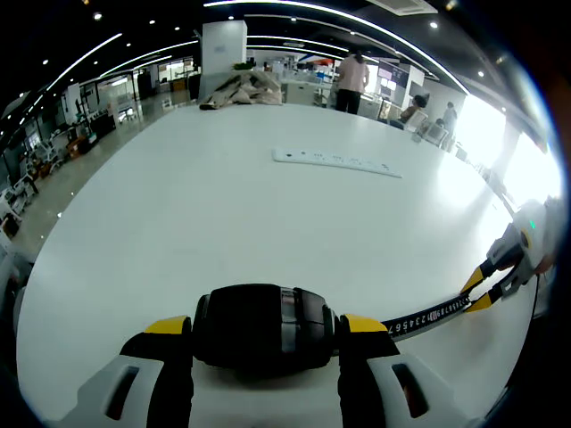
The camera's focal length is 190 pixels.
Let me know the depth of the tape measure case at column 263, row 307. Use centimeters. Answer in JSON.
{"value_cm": 7}
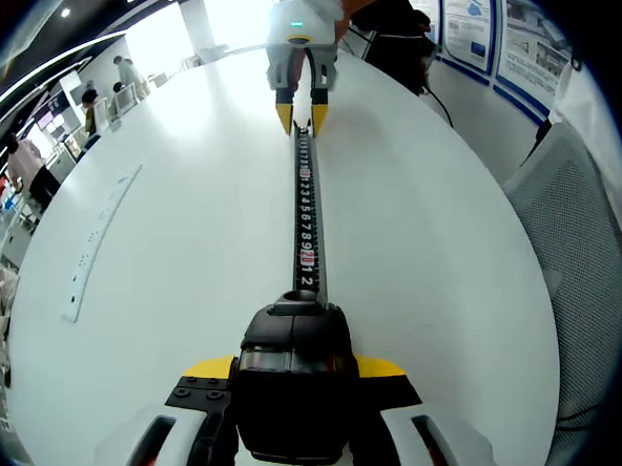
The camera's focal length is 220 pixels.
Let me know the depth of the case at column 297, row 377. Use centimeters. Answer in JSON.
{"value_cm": 6}
